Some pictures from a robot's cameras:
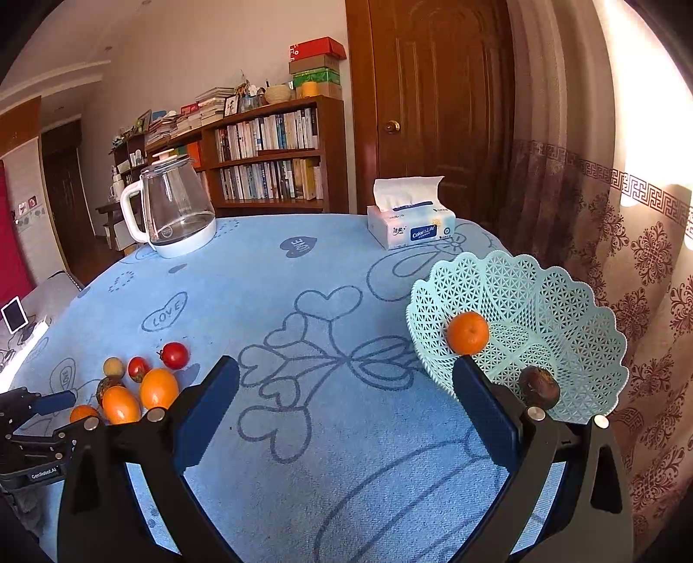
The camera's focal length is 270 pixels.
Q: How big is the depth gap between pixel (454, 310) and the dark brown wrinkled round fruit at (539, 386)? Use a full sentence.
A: The front-to-back separation from the dark brown wrinkled round fruit at (539, 386) back to pixel (454, 310) is 10 centimetres.
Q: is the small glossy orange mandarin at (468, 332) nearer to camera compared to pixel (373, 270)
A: yes
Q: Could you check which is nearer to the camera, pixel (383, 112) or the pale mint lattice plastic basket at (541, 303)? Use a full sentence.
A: Between pixel (383, 112) and the pale mint lattice plastic basket at (541, 303), the one closer to the camera is the pale mint lattice plastic basket at (541, 303).
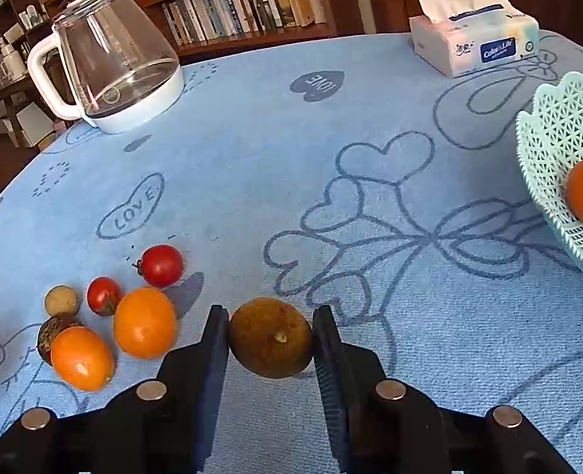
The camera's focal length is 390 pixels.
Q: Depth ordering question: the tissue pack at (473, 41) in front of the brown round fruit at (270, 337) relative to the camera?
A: no
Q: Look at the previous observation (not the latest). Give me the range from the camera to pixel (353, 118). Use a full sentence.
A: The picture puts pixel (353, 118) at a depth of 119 centimetres.
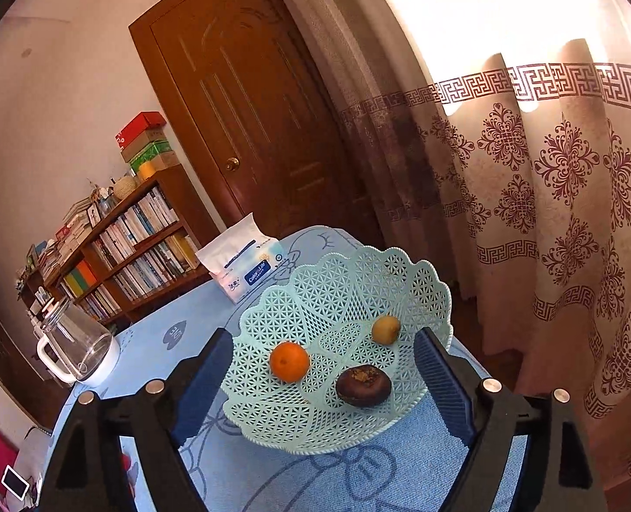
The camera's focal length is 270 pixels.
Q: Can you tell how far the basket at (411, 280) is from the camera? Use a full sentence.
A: Measured from the camera, the basket at (411, 280) is 24 centimetres away.
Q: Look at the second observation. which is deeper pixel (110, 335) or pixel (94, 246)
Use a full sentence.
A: Of pixel (110, 335) and pixel (94, 246), the one farther from the camera is pixel (94, 246).
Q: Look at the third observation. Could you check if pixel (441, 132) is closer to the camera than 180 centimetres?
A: yes
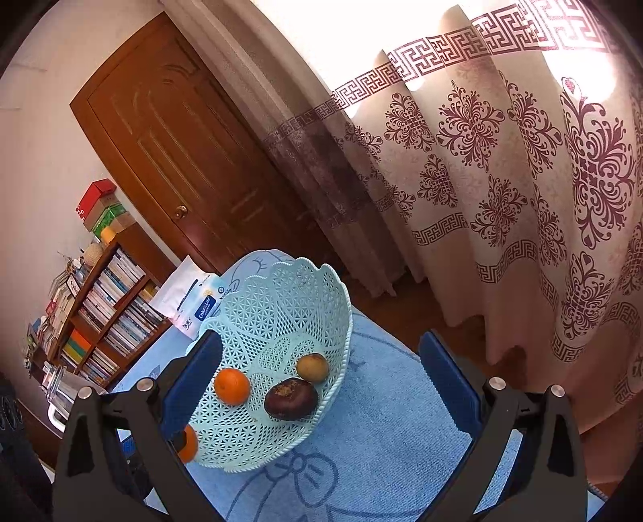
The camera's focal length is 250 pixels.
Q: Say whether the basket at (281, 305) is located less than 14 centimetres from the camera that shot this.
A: no
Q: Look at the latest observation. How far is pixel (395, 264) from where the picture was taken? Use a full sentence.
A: The range from the camera to pixel (395, 264) is 109 centimetres.
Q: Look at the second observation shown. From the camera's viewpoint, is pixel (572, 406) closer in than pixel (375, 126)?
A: yes
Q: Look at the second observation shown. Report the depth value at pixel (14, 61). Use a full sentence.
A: The picture puts pixel (14, 61) at a depth of 182 centimetres.
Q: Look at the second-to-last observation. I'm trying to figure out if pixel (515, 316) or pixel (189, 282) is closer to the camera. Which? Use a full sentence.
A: Between pixel (515, 316) and pixel (189, 282), the lens is nearest to pixel (515, 316).
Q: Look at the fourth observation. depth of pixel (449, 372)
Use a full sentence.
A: From where the picture was taken, pixel (449, 372) is about 8 centimetres away.
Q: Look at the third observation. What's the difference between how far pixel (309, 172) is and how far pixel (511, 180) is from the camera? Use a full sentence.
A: Seen from the camera, pixel (309, 172) lies further off than pixel (511, 180) by about 84 centimetres.
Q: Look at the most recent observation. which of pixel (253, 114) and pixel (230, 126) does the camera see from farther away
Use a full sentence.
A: Of pixel (253, 114) and pixel (230, 126), the one with the larger depth is pixel (230, 126).
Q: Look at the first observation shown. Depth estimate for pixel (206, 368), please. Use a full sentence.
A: The range from the camera to pixel (206, 368) is 23 centimetres.
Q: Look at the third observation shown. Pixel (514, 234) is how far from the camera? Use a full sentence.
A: Looking through the camera, pixel (514, 234) is about 51 centimetres away.
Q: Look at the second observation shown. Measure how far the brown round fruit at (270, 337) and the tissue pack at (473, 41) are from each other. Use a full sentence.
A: The straight-line distance between the brown round fruit at (270, 337) and the tissue pack at (473, 41) is 36 centimetres.
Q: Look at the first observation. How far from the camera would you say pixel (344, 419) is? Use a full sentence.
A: The camera is separated from pixel (344, 419) by 18 centimetres.
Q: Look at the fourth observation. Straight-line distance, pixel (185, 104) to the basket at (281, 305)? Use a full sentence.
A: The straight-line distance between pixel (185, 104) and the basket at (281, 305) is 130 centimetres.
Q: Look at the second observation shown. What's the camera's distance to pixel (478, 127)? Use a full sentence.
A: Pixel (478, 127) sits 28 centimetres from the camera.
